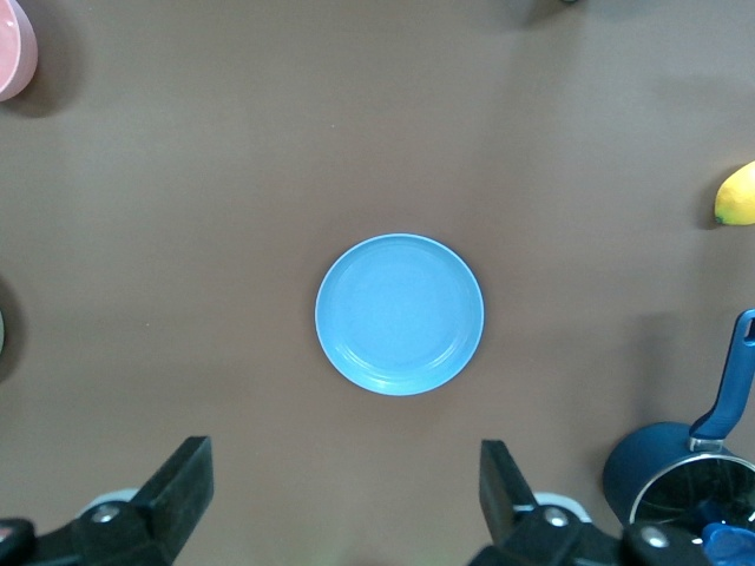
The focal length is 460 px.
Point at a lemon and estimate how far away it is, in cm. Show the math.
Pixel: (735, 197)
Opposite edges: (734, 172), (734, 224)
Size in pixels = 224 - 172 = 52 px
Actual size ≈ 5.7 cm
Depth = focal length * actual size / size in pixels = 460 * 5.7 / 52 = 50.4 cm
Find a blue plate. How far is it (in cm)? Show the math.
Pixel: (399, 317)
Opposite edges: (315, 314), (483, 314)
Size in pixels = 483 - 315 = 168 px
Actual size ≈ 20.1 cm
Depth = focal length * actual size / size in pixels = 460 * 20.1 / 168 = 55.0 cm
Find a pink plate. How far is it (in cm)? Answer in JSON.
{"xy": [19, 79], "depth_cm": 47.6}
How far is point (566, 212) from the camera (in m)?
0.533
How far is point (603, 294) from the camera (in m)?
0.552
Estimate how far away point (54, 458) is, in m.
0.615
